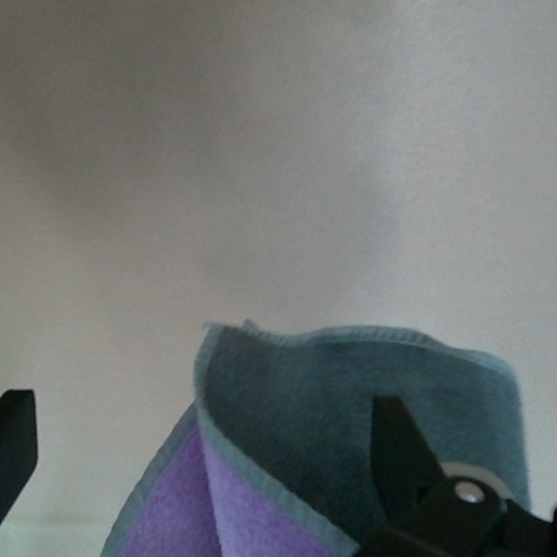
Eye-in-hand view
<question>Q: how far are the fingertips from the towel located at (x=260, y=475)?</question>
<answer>36 millimetres</answer>
